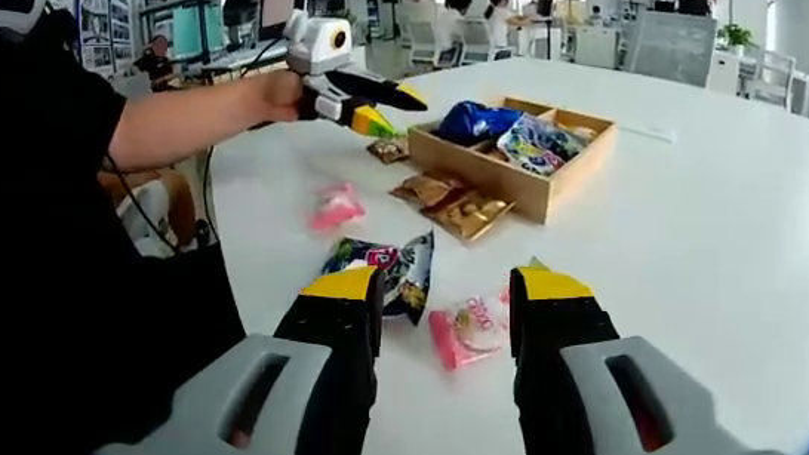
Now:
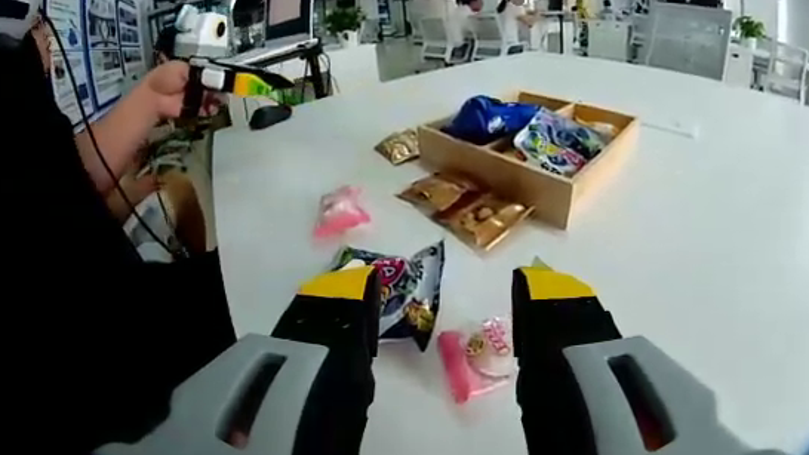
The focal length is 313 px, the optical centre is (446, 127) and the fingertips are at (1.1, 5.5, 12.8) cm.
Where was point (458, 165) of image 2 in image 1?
[445, 164]
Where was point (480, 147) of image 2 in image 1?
[466, 148]
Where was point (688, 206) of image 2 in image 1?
[661, 205]
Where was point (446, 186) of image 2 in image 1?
[435, 183]
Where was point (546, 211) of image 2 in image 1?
[525, 206]
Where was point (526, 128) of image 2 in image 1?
[509, 131]
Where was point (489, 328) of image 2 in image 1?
[474, 305]
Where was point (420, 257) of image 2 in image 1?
[411, 245]
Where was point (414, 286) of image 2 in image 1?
[406, 270]
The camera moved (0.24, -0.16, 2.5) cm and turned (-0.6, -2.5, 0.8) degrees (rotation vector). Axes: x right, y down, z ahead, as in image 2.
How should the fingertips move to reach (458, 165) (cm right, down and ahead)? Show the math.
Same point in image 1: (445, 164)
Lens distortion: small
Corrected for the turn = (445, 164) rotated by (0.6, 2.5, -0.8) degrees = (459, 161)
Parallax in y = 161 − 165 = -4 px, too small to triangulate
Estimated depth ≈ 32.5 cm
Right of the camera = (x − centre x) × depth ÷ focal length = (458 − 446) × 32.5 ÷ 313 = 1.2 cm
Down from the camera = (y − centre y) × depth ÷ focal length = (165 − 127) × 32.5 ÷ 313 = 3.9 cm
Offset = (right, down, depth) − fingertips = (1.2, 3.9, 32.5) − (1.1, 5.5, 12.8) = (0.1, -1.6, 19.7) cm
Between the fingers? no
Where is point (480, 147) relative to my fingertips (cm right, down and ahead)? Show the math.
Same point in image 1: (466, 148)
Lens distortion: small
Corrected for the turn = (466, 148) rotated by (0.6, 2.5, -0.8) degrees = (480, 144)
Parallax in y = 144 − 147 = -3 px, too small to triangulate
Estimated depth ≈ 31.8 cm
Right of the camera = (x − centre x) × depth ÷ focal length = (480 − 446) × 31.8 ÷ 313 = 3.5 cm
Down from the camera = (y − centre y) × depth ÷ focal length = (147 − 127) × 31.8 ÷ 313 = 2.0 cm
Offset = (right, down, depth) − fingertips = (3.5, 2.0, 31.8) − (1.1, 5.5, 12.8) = (2.4, -3.5, 19.0) cm
Between the fingers? no
